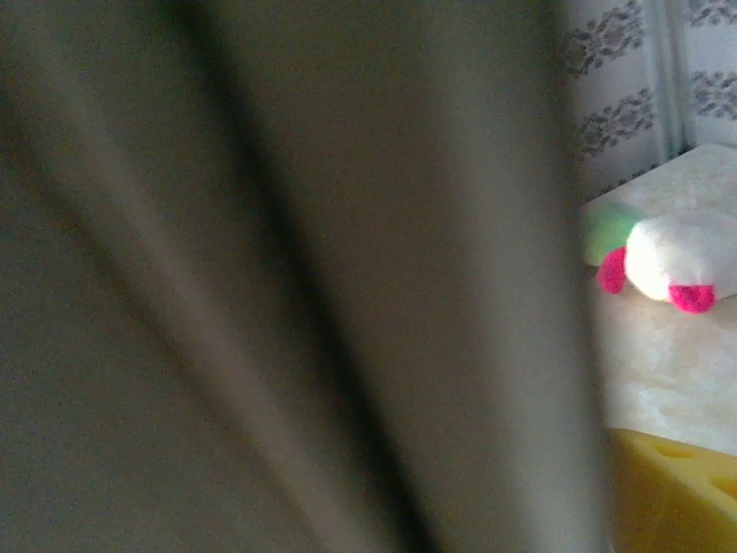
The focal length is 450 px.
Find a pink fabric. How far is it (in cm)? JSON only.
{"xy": [610, 275], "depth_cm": 51.3}
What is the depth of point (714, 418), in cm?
37.6
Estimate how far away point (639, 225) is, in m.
0.49
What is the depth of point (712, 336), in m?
0.43
